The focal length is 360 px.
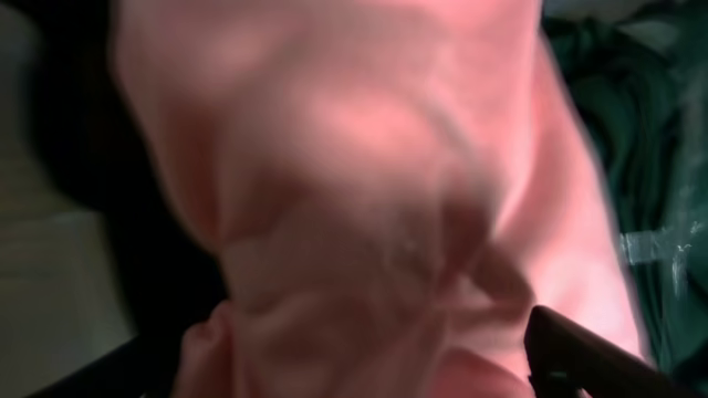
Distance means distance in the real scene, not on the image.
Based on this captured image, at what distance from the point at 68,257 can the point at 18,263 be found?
20mm

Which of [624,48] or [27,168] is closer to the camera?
[624,48]

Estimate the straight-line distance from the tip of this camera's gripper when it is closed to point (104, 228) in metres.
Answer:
0.17

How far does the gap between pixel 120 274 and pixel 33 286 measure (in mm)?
37

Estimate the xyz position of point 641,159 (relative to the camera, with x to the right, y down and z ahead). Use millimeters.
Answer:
(104, -15, 130)

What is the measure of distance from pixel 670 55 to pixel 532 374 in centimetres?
12.4

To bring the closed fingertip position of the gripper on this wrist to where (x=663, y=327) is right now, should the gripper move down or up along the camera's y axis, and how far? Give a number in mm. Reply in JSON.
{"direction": "down", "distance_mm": 19}

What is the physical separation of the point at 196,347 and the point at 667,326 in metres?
0.18

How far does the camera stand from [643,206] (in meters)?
0.13

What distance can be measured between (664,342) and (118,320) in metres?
0.26

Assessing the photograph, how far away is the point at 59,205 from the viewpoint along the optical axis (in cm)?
18.4

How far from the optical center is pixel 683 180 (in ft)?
0.44

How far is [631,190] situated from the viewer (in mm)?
133

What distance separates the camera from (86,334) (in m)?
0.18

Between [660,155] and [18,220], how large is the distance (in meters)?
0.28

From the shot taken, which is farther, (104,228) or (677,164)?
(104,228)

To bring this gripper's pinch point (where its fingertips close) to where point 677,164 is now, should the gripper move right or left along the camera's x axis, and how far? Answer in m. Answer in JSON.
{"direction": "right", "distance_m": 0.118}

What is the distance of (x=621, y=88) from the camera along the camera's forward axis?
130 mm

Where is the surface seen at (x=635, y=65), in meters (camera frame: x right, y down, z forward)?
(0.102, -0.049, 0.130)

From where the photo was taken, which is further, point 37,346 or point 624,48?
point 37,346

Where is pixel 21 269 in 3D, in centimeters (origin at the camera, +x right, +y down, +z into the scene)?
(-16.7, 3.5, 17.7)

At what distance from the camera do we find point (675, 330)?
146 millimetres

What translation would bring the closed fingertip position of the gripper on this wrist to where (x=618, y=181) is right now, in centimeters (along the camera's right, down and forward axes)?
(9.9, -4.0, 3.8)

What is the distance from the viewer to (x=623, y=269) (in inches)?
5.55

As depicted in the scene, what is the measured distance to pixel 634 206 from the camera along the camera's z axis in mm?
134
